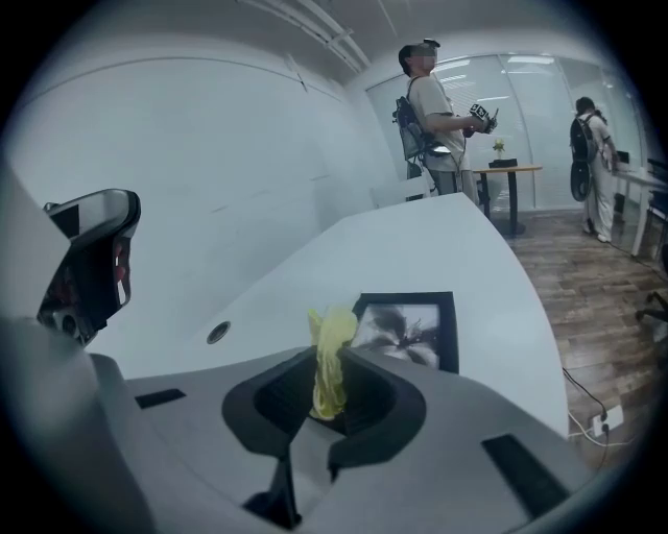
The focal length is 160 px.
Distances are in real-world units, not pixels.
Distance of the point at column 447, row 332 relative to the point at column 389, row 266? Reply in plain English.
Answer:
~6.3in
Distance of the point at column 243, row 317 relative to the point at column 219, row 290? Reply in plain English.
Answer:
~15.8in
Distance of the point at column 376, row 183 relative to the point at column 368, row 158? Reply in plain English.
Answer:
~14.3in
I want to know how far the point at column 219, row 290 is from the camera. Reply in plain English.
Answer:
Looks like 23.0in.
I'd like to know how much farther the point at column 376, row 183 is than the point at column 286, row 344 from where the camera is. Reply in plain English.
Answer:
Around 69.1in, I think.
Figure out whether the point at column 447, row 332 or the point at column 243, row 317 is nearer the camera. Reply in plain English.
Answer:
That's the point at column 447, row 332.
